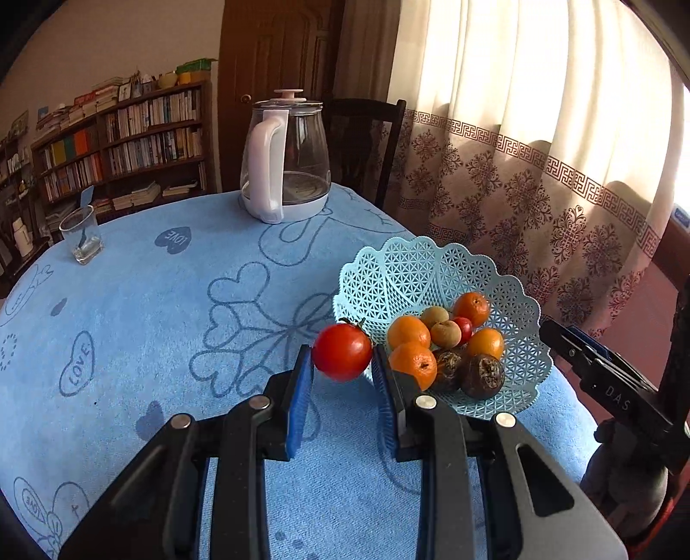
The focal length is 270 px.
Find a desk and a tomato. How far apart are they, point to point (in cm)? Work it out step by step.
Desk: at (151, 302), depth: about 24.6 cm
Tomato: at (342, 352), depth: about 11.1 cm
Difference across the image: about 21.8 cm
Depth difference = 24.6 - 11.1 = 13.5 cm
Straight-line distance = sqrt(difference across the image^2 + depth difference^2) = sqrt(21.8^2 + 13.5^2) = 25.6 cm
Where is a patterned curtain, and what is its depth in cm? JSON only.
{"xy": [539, 151], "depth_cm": 52.6}
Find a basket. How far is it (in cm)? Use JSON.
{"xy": [388, 276], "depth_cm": 28.6}
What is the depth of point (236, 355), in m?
0.22
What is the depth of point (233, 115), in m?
1.48
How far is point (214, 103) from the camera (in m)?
1.37
